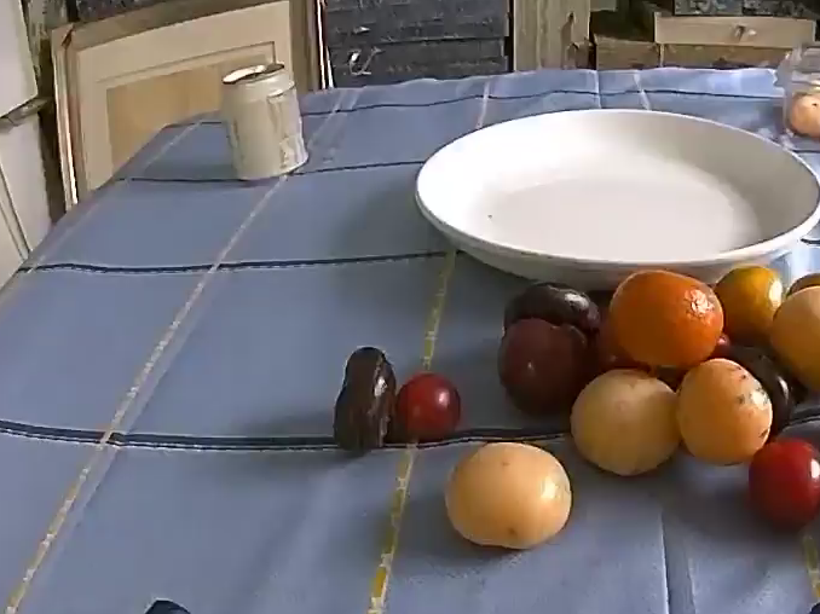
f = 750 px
[request] Splitting the image down the middle and listing items per half, on which half's list, left or right, does the white plate at column 559, row 196 not appear?
A: right
B: left
[reply] B
[request] Does the pale yellow fruit at column 619, row 420 lie within pixel columns width / 2 to width?
A: no
B: yes
[reply] B
